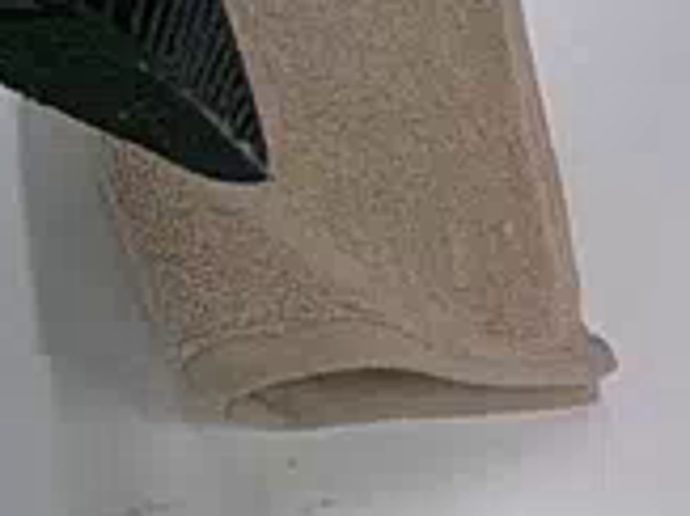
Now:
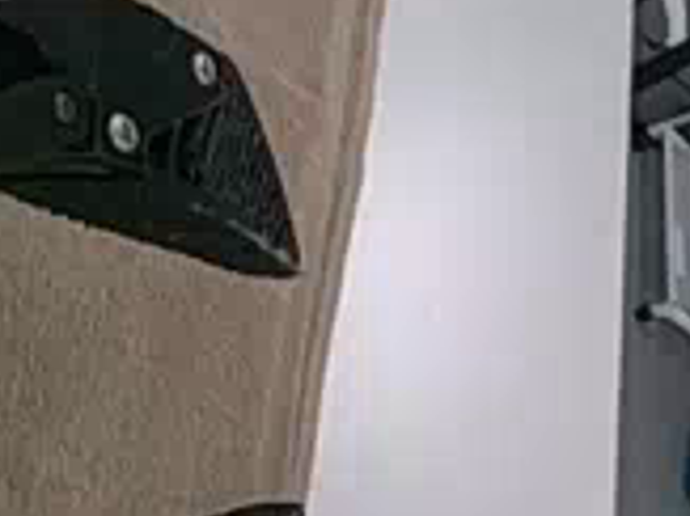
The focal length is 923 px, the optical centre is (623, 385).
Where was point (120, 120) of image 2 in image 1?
moved
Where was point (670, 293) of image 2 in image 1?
out of view
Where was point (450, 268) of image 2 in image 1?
out of view
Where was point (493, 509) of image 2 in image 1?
out of view
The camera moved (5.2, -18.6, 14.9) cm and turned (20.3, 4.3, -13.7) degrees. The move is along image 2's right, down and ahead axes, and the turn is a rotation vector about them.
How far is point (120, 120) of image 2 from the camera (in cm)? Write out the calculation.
In image 1: it moved, so can't triangulate
Depth by eye ≈ 14.9 cm
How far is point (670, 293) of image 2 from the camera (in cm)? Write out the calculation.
In image 1: out of view, so can't triangulate
Depth by eye ≈ 212.8 cm
